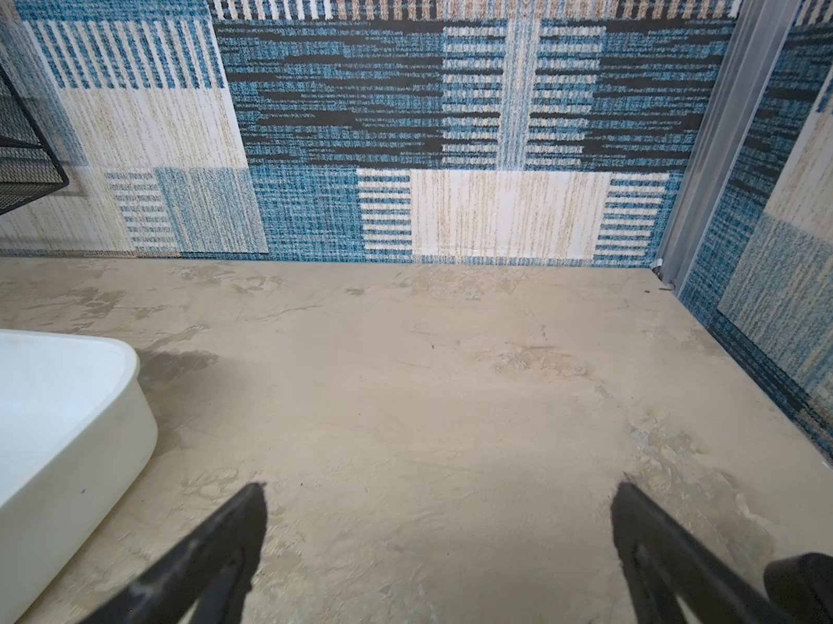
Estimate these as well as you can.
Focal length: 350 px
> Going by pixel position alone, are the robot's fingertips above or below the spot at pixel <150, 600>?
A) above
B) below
A
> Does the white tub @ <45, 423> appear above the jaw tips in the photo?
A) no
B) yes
B
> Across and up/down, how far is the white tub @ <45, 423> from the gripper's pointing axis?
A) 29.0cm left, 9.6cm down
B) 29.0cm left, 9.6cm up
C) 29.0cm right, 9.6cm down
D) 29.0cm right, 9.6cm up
A
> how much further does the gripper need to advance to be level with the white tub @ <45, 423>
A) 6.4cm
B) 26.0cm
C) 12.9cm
C
